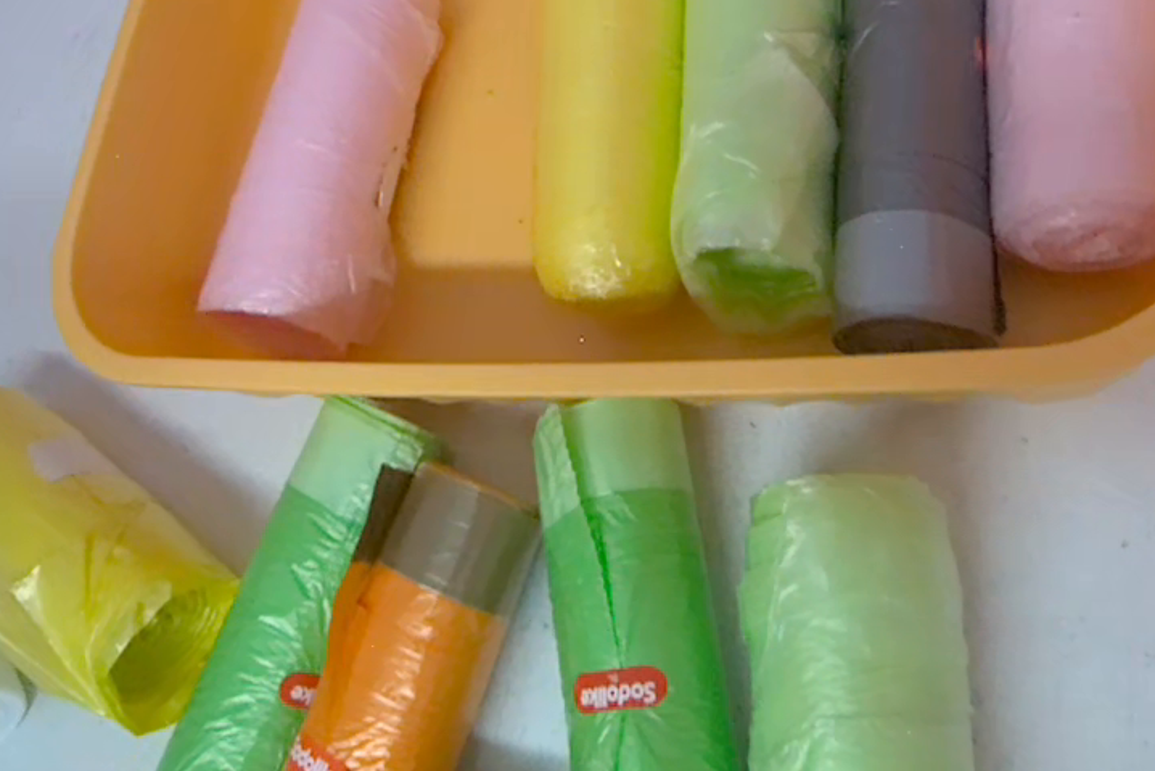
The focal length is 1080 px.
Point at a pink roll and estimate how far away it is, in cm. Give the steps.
Location: (308, 259)
Endpoints: (258, 129), (399, 174)
Span in the image = √((399 − 258)² + (174 − 129)²) = 148 px
Real span ≈ 5.1 cm
Distance = focal length × real span / span in the image = 1080 × 5.1 / 148 = 37.2 cm
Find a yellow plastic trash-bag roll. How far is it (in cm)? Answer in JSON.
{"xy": [105, 581], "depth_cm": 33.1}
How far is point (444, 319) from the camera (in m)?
0.380
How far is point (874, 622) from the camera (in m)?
0.253
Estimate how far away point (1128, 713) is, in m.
0.269
